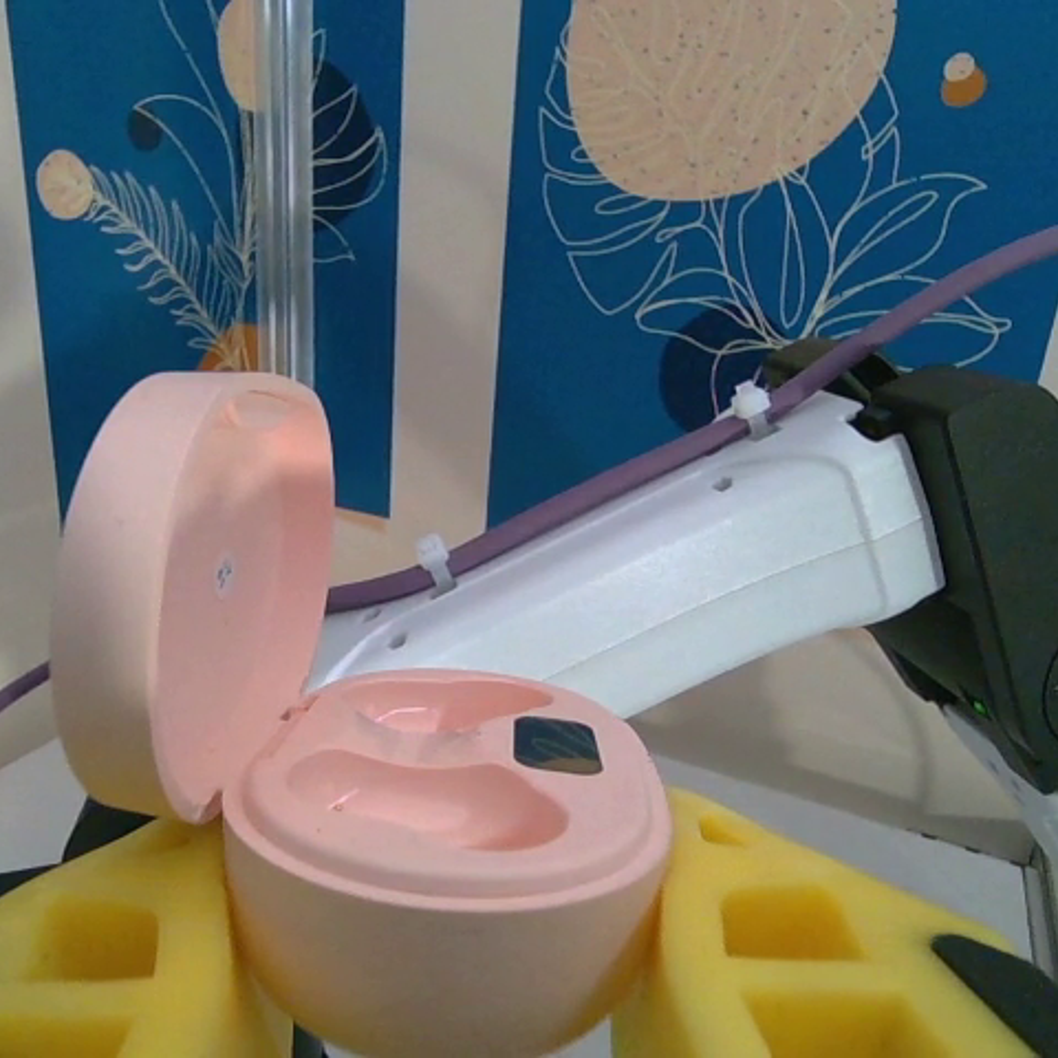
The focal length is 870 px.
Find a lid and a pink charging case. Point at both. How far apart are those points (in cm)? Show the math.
Lid: at (199, 527), depth ≈ 7.8 cm
Pink charging case: at (516, 832), depth ≈ 7.2 cm
Gap in the image plane ≈ 3.8 cm
Depth gap = 7.8 − 7.2 = 0.6 cm
Straight-line distance = √(gap in the image plane² + depth gap²) = √(3.8² + 0.6²) = 3.8 cm
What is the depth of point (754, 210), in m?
0.666
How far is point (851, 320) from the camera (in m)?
0.650
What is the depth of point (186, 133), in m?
0.756
